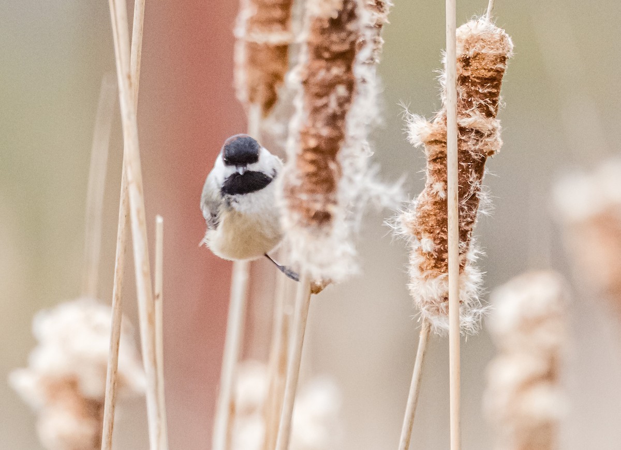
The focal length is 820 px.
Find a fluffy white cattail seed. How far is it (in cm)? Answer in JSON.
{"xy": [471, 155], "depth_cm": 37.8}
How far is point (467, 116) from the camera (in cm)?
37.1
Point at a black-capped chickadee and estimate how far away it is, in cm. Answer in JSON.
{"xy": [242, 202], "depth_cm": 47.9}
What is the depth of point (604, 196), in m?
0.58
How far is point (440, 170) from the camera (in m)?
0.38
